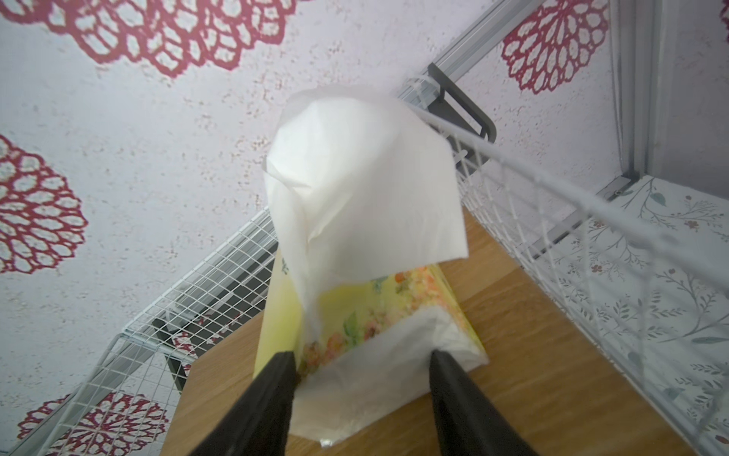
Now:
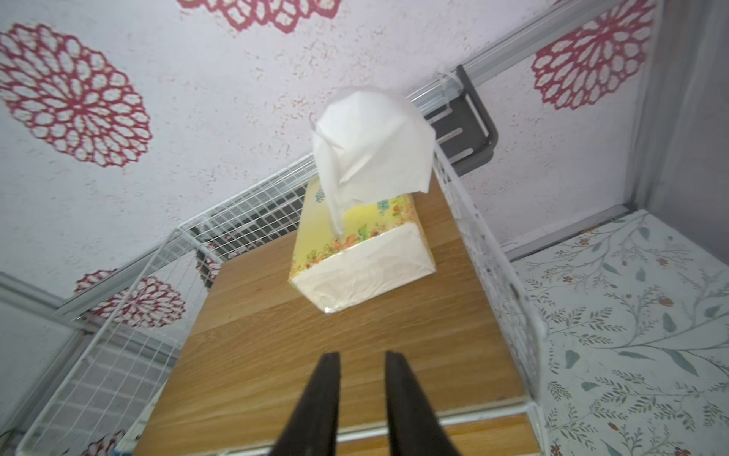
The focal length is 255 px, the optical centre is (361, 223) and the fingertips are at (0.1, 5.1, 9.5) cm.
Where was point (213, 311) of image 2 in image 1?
[177, 446]
